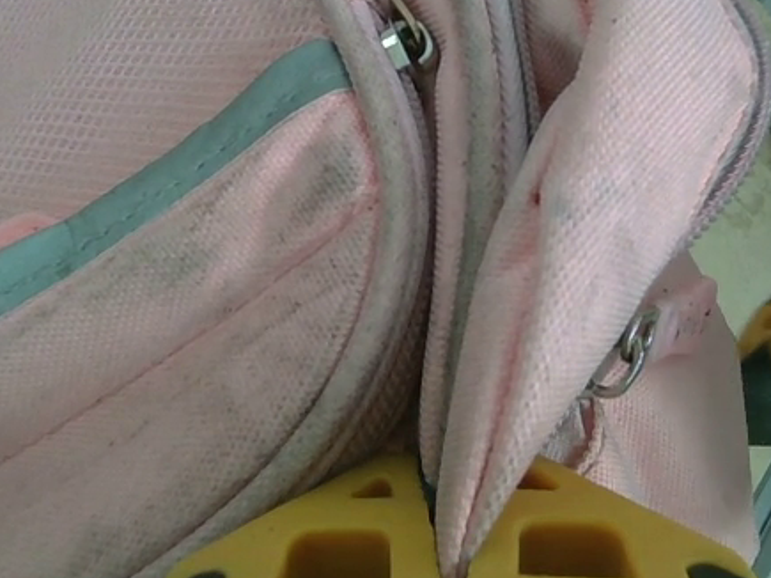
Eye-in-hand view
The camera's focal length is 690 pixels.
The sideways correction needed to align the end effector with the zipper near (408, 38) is 0.6 centimetres to the left.
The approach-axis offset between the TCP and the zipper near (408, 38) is 2.4 centimetres.
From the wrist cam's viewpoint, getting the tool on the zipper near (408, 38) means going up.
